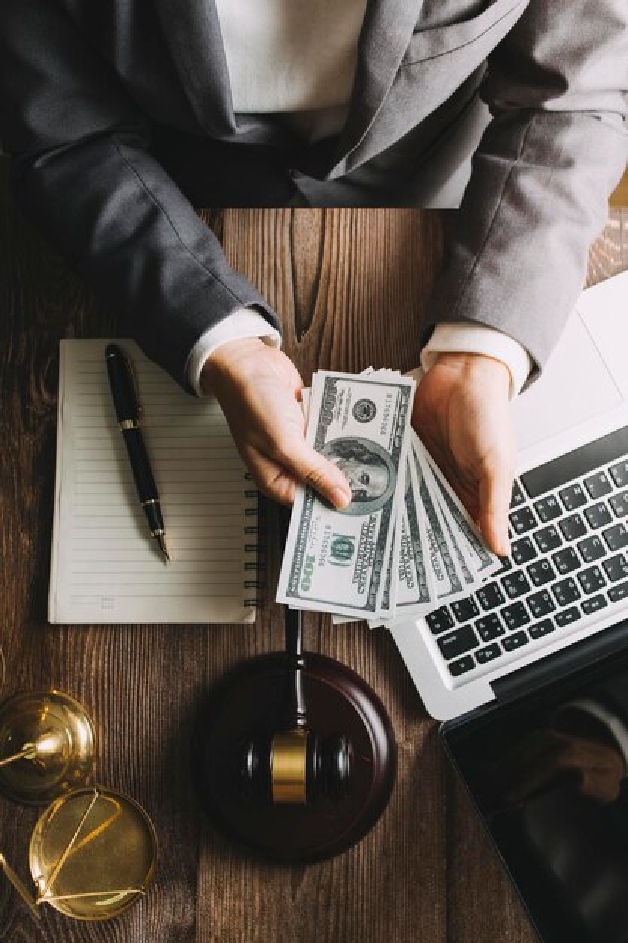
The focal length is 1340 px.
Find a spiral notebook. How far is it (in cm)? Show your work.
Pixel: (118, 521)
Edge pixels: (97, 341), (184, 621)
Span in pixels = sqrt((184 - 97)^2 + (621 - 341)^2) = 293 px
Actual span ≈ 20.0 cm
Depth = focal length * actual span / span in pixels = 1340 * 20.0 / 293 = 91.5 cm
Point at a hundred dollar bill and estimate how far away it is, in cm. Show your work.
Pixel: (374, 479)
Edge pixels: (329, 609), (371, 377)
Span in pixels = sqrt((371 - 329)^2 + (609 - 377)^2) = 236 px
Actual span ≈ 15.5 cm
Depth = focal length * actual span / span in pixels = 1340 * 15.5 / 236 = 88.0 cm
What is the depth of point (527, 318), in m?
0.88
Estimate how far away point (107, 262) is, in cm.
89.2
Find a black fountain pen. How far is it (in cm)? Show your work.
Pixel: (134, 440)
Edge pixels: (112, 344), (166, 561)
Span in pixels = sqrt((166 - 112)^2 + (561 - 344)^2) = 224 px
Actual span ≈ 15.3 cm
Depth = focal length * actual span / span in pixels = 1340 * 15.3 / 224 = 91.5 cm
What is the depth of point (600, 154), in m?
0.91
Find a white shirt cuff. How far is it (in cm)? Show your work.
Pixel: (479, 345)
Edge pixels: (431, 336), (533, 365)
Span in pixels = sqrt((533 - 431)^2 + (365 - 336)^2) = 106 px
Actual span ≈ 7.0 cm
Depth = focal length * actual span / span in pixels = 1340 * 7.0 / 106 = 88.5 cm
